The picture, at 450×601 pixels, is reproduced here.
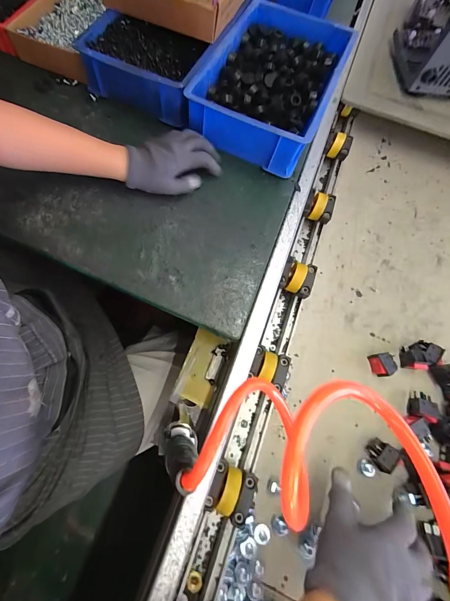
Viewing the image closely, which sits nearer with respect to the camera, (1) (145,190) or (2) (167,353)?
(1) (145,190)

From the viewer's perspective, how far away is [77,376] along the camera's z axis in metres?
0.43

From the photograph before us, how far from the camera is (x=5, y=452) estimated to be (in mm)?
236

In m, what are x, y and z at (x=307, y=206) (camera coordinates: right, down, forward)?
(0.139, -0.166, 0.495)

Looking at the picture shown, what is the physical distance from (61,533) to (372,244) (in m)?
1.20

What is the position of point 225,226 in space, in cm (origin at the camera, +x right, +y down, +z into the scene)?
(-0.1, -11.5, 42.7)

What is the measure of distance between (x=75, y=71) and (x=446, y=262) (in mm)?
748

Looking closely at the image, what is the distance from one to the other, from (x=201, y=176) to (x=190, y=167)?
25 millimetres

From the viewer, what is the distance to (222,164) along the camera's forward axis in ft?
1.45

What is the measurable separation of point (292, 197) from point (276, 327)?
0.21 m

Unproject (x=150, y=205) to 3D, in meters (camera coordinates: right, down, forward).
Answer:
(-0.115, -0.147, 0.410)

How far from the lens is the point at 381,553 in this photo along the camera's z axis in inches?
13.01

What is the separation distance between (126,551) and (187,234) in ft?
3.50

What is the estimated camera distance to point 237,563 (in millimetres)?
388

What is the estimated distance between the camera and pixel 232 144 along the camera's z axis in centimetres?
43.7

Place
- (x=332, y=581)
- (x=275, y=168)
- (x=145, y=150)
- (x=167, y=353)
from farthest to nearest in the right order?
(x=167, y=353) > (x=275, y=168) > (x=145, y=150) > (x=332, y=581)

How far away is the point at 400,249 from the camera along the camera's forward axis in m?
0.56

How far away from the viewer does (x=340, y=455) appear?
0.45m

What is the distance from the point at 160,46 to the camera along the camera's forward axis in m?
0.42

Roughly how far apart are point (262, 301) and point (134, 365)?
0.28 meters

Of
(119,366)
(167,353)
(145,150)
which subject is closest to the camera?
(145,150)

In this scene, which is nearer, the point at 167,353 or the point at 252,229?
the point at 252,229

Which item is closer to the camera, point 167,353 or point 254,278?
point 254,278
